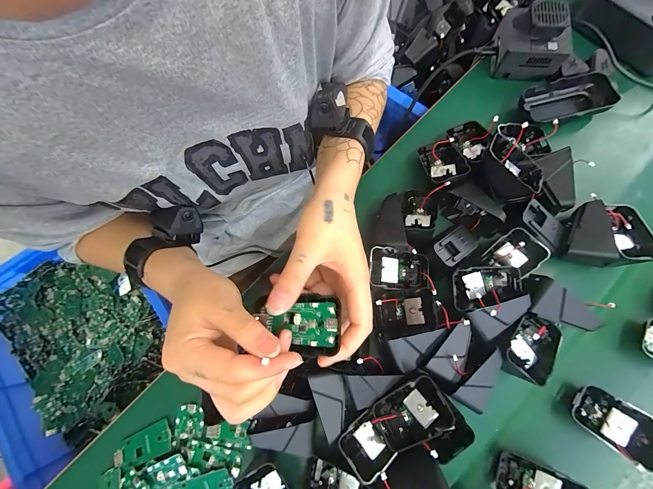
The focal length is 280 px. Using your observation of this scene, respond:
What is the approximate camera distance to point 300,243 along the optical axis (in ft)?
0.72

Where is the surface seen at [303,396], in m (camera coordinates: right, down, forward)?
(-0.022, 0.147, 0.274)

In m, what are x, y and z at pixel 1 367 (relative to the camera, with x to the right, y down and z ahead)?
(-0.718, 0.273, 0.626)

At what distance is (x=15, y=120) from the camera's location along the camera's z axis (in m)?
0.17

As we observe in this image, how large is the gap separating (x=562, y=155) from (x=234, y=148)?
1.155 feet

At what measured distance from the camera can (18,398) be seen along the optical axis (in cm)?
61.4

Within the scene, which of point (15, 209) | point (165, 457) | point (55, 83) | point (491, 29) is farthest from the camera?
point (491, 29)

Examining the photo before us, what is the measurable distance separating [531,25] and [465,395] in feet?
1.45

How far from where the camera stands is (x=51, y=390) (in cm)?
64.7

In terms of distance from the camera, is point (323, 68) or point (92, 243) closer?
point (323, 68)

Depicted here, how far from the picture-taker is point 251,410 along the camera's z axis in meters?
0.20

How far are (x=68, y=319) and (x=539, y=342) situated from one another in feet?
2.95

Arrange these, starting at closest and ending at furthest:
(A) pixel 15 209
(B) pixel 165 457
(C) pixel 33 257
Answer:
(A) pixel 15 209
(B) pixel 165 457
(C) pixel 33 257

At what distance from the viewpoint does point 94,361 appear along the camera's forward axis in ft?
2.03

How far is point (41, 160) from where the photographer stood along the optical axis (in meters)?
0.19

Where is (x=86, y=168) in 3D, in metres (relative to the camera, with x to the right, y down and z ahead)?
(-0.175, -0.056, 0.207)

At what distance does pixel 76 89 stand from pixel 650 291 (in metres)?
0.56

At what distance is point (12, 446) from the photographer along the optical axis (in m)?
0.56

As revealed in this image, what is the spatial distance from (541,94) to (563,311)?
285mm

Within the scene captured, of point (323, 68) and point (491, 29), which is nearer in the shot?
point (323, 68)

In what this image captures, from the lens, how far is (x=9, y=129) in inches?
6.70

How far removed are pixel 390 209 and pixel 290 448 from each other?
262 mm

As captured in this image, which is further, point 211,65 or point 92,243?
point 92,243
